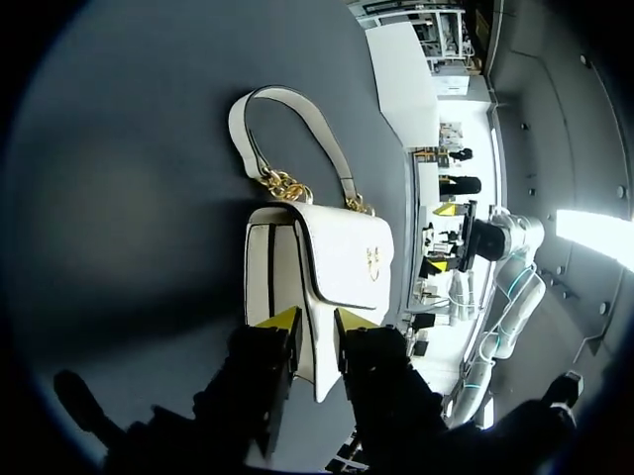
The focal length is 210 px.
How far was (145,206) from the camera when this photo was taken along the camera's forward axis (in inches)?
3.18

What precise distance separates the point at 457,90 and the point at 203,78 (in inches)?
197.21

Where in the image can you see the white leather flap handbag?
(337, 257)

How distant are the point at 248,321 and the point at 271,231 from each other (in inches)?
2.61

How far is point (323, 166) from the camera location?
0.227 meters

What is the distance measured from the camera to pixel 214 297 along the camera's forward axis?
12.1 cm

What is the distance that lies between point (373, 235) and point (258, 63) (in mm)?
190

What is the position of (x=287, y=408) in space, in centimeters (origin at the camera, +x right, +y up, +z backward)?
(-3.5, -20.7, -18.7)

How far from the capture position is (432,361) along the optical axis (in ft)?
14.435

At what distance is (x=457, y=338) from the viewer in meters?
4.074

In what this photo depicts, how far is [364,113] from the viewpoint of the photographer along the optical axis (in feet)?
1.124

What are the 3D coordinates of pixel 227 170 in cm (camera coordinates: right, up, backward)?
(-5.9, 4.3, -12.5)

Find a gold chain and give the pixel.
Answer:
(282, 184)

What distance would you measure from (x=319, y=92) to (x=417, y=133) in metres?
0.457

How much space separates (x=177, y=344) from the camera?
9.5 centimetres

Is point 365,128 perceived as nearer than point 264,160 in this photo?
No

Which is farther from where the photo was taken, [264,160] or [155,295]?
[264,160]

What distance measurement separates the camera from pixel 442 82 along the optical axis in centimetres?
274.6

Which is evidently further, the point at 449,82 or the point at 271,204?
the point at 449,82
